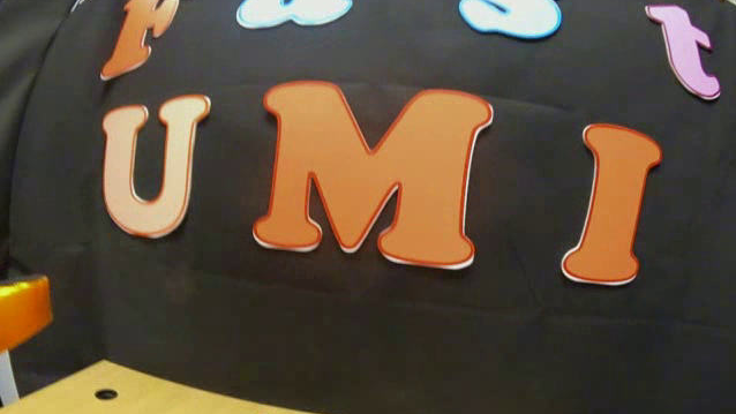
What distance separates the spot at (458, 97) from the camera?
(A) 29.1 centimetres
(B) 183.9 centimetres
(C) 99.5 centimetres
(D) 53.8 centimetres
(D) 53.8 centimetres
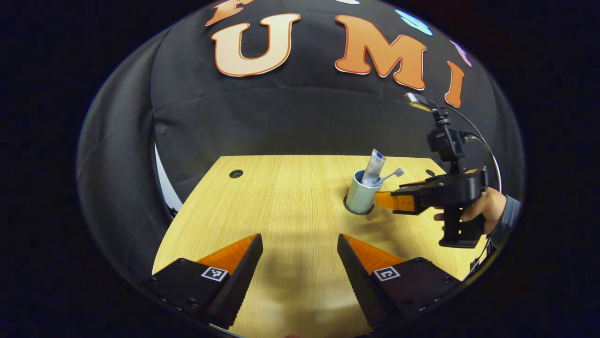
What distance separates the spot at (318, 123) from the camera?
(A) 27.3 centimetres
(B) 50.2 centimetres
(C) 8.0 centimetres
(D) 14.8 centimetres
(B) 50.2 centimetres
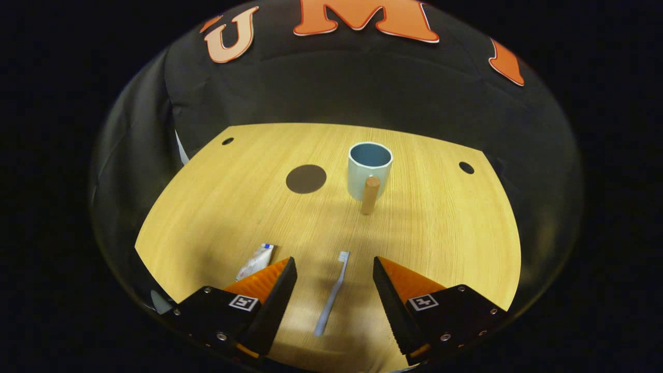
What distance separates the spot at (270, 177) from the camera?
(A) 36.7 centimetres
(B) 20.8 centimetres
(A) 36.7 centimetres
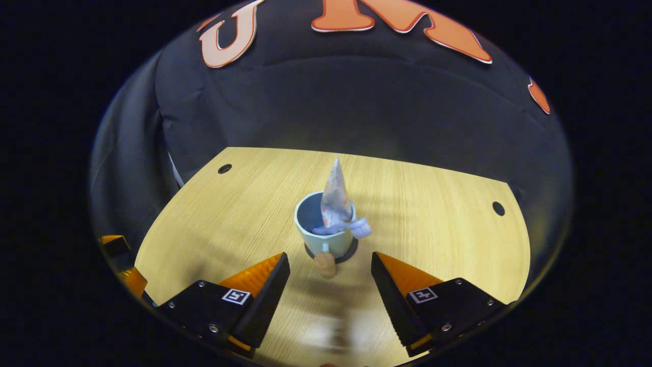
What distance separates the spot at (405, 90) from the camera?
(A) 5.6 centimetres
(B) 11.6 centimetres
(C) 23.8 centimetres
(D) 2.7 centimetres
(C) 23.8 centimetres
